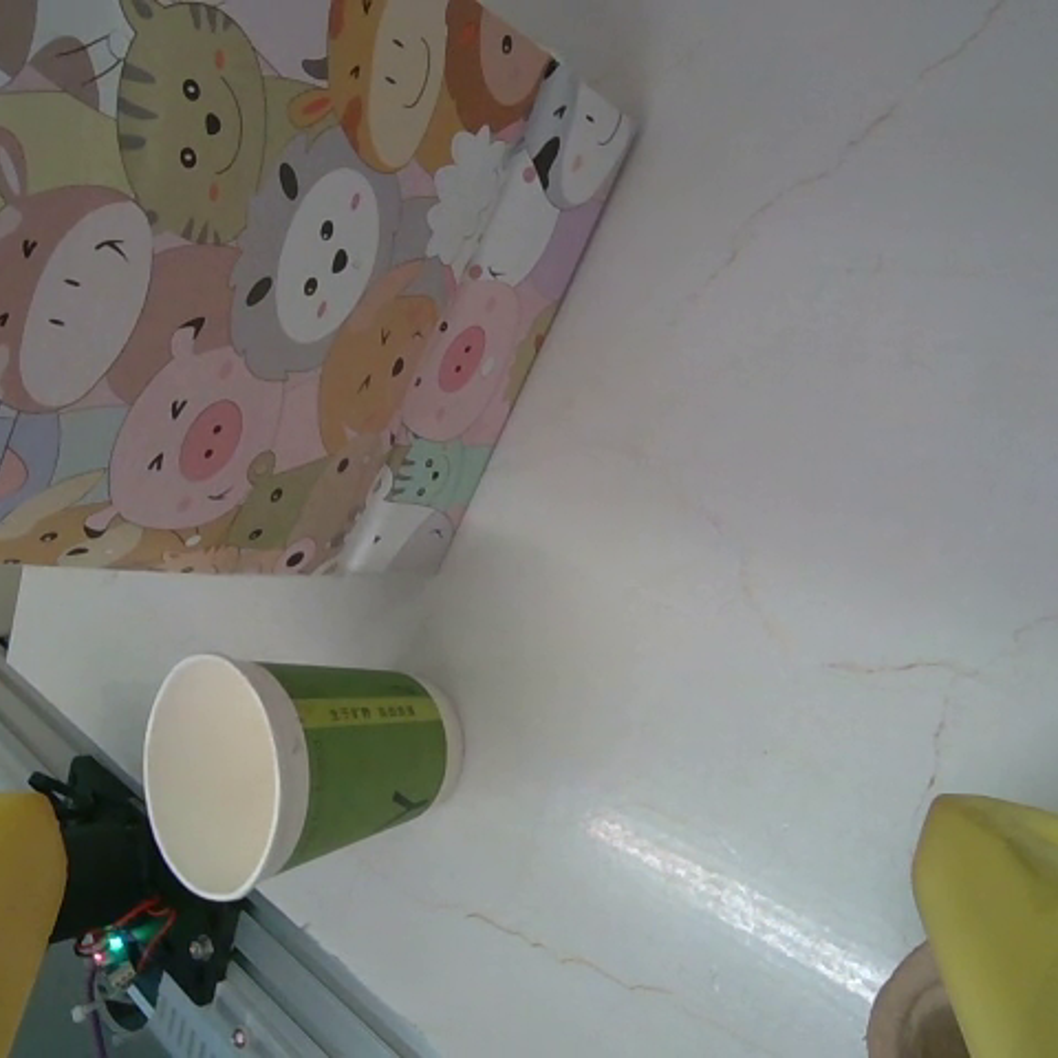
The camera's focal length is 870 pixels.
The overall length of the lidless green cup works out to 4.8 in.
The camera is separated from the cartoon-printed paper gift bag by 9.0 in.
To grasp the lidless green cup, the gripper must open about 2.8 in.
